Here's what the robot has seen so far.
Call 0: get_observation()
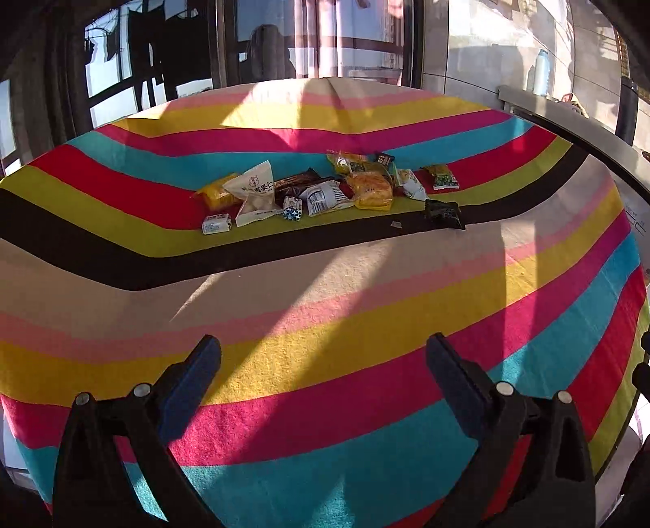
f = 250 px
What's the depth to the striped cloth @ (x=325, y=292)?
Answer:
20.9cm
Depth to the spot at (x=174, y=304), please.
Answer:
19.8cm
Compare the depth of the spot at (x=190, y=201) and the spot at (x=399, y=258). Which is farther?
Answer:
the spot at (x=190, y=201)
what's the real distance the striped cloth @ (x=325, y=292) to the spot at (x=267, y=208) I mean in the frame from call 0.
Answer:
14.2cm
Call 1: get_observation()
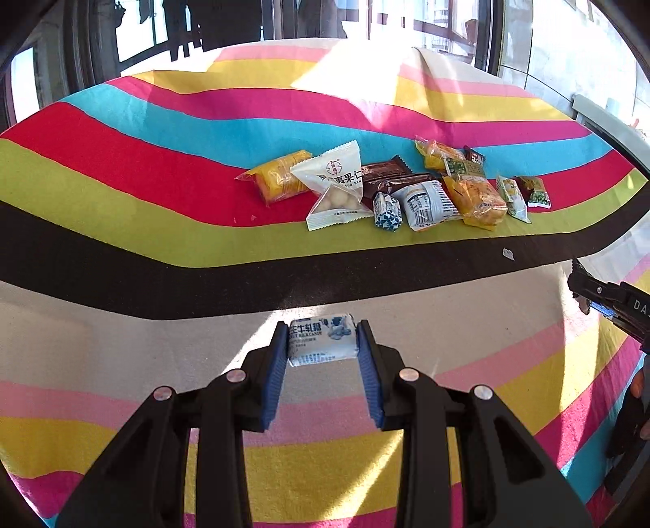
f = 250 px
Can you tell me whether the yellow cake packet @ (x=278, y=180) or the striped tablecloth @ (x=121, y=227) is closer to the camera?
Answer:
the striped tablecloth
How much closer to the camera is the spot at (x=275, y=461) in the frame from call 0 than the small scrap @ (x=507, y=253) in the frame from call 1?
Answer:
7.8cm
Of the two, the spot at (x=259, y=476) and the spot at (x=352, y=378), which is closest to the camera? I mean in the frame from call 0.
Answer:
the spot at (x=259, y=476)
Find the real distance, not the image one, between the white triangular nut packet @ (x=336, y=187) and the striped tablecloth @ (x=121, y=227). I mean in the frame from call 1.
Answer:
17.0cm
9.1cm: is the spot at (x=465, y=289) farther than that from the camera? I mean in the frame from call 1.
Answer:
yes
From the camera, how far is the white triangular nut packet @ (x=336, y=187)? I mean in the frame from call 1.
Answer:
19.9cm
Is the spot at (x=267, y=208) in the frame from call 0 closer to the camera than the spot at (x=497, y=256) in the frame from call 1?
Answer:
no
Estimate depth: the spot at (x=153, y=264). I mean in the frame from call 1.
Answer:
15.3cm
